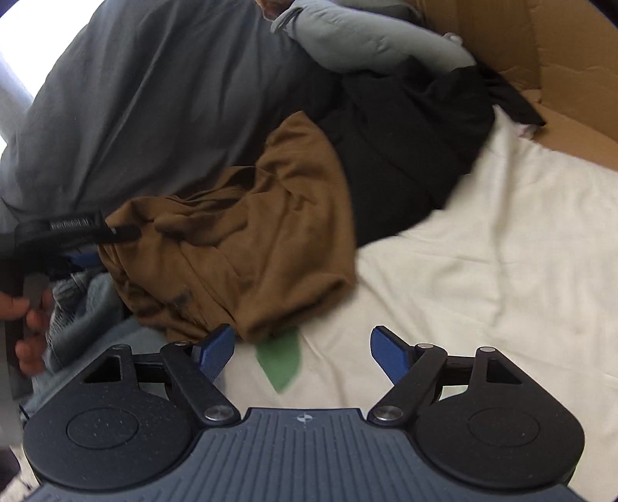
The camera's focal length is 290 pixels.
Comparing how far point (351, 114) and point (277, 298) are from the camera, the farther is point (351, 114).
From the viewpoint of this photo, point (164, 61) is 28 centimetres away.
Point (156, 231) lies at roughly 28 centimetres from the camera.
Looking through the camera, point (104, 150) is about 30 centimetres away.
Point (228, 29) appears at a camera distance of 29 centimetres.
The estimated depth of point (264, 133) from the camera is 37 centimetres.
